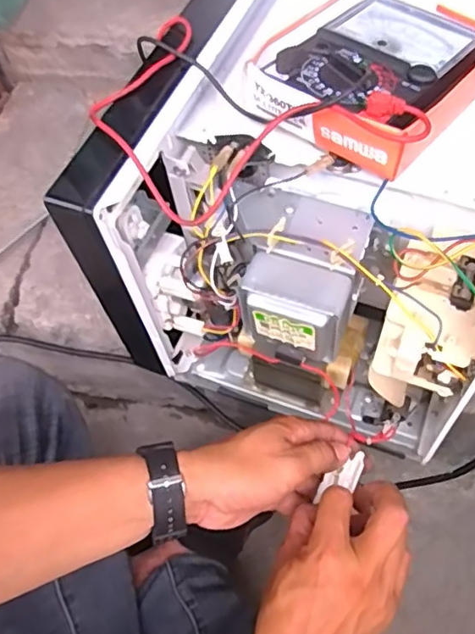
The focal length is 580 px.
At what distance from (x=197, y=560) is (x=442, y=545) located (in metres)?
0.29

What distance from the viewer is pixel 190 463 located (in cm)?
41.4

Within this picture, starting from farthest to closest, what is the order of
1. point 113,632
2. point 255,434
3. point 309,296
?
point 113,632 > point 255,434 > point 309,296

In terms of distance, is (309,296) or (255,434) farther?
(255,434)

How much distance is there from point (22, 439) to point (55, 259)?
213mm

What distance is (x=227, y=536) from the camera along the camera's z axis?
0.65 meters

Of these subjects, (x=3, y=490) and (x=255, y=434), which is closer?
(x=3, y=490)

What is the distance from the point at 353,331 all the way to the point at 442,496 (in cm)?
32.5

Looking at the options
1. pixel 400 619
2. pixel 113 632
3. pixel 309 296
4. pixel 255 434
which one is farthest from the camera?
pixel 400 619

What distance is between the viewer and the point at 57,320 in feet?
2.10

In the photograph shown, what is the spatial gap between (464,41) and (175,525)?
399 millimetres

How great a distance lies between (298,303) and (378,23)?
0.23m

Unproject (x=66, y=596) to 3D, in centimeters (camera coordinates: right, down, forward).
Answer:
(-14.8, 24.6, 53.7)

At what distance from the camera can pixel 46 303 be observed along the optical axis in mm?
652

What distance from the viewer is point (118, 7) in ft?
2.71

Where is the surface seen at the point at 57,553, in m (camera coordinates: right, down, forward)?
(-0.112, 0.150, 0.386)

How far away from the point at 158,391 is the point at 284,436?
0.33 meters

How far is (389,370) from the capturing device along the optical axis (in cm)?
38.6

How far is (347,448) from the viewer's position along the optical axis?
0.47m

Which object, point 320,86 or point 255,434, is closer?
point 320,86

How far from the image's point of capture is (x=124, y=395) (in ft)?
2.54

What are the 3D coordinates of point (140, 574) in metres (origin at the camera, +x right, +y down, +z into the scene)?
(-0.096, 0.260, 0.607)

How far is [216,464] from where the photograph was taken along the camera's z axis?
414 millimetres
